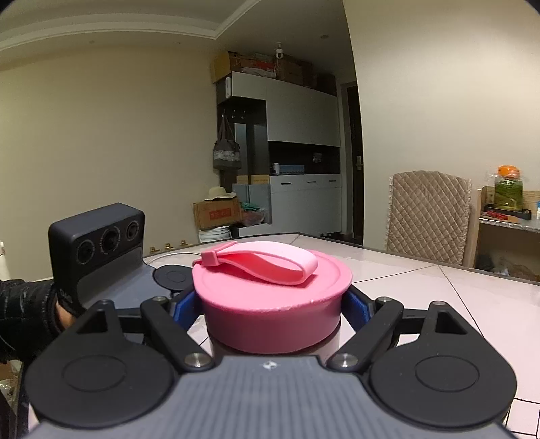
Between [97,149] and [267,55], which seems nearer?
[97,149]

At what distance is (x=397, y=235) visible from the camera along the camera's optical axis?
1.101 meters

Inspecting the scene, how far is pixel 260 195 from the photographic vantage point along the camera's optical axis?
100.81 inches

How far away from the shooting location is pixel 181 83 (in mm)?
2054

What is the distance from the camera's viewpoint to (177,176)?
2201 millimetres

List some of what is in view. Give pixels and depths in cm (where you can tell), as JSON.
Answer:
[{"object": "quilted chair", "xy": [428, 215], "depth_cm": 98.1}, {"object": "pale tiled worktop", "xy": [439, 297]}]

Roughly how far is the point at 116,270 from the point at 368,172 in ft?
4.732

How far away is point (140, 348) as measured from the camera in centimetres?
5.5

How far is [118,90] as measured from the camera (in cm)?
170.9

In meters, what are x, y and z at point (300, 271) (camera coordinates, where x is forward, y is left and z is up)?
(0.124, -0.014, -0.021)

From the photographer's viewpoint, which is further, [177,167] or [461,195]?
[177,167]

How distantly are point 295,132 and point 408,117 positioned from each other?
160.8 centimetres

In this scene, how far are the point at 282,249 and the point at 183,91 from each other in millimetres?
2517

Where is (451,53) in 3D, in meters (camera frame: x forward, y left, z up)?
(0.772, -0.901, 0.870)

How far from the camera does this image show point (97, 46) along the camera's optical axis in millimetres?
1449

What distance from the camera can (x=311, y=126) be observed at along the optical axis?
8.782 feet

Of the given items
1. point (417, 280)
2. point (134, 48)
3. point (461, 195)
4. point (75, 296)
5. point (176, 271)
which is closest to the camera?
point (75, 296)

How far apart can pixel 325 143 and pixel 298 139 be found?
17.22 inches
